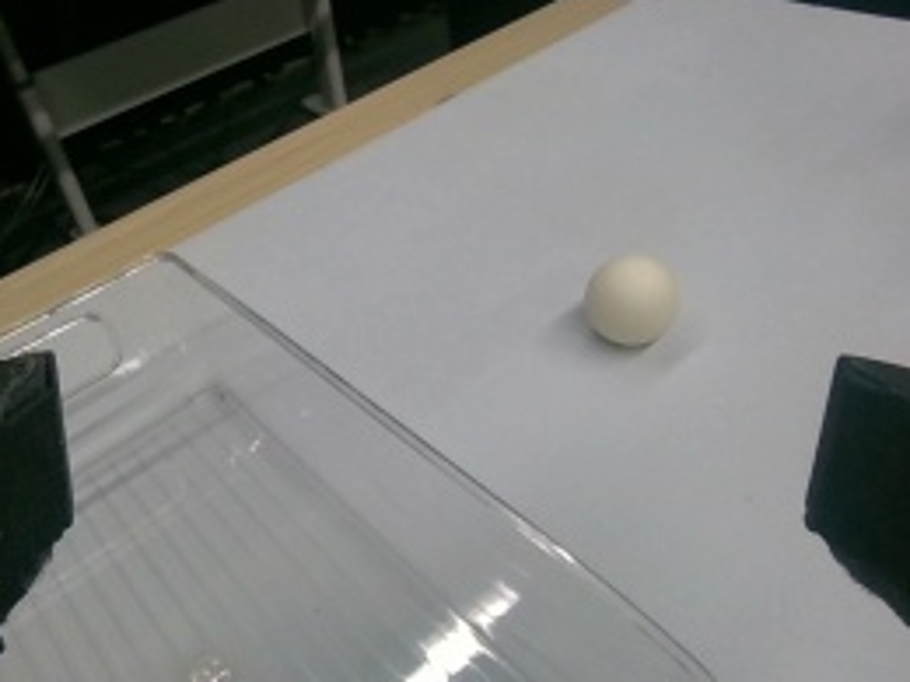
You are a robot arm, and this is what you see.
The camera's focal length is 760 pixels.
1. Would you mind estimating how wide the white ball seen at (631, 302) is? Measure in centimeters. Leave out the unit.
3.8
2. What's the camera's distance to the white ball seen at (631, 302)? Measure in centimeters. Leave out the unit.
32.3
